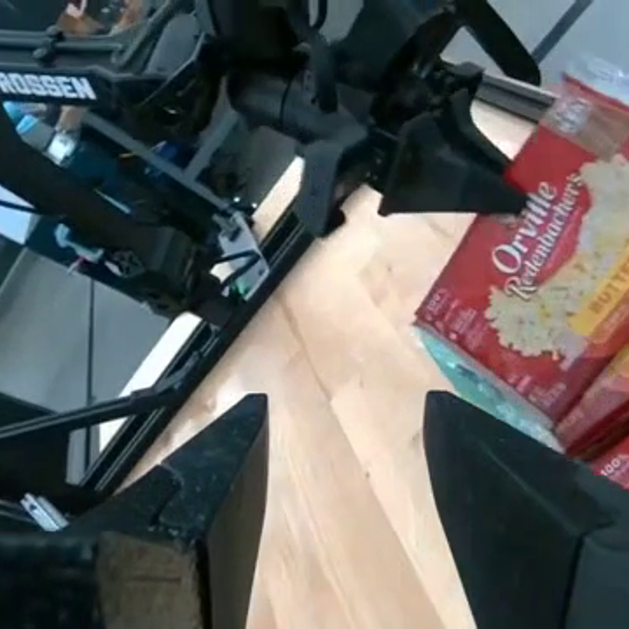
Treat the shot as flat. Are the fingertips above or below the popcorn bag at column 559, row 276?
Below

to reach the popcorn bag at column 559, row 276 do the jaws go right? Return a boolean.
True

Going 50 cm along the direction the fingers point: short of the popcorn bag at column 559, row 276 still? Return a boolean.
False

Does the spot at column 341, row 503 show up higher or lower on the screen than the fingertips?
Lower

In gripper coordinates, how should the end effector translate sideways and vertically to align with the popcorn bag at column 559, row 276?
Right by 13.9 cm, then down by 3.2 cm

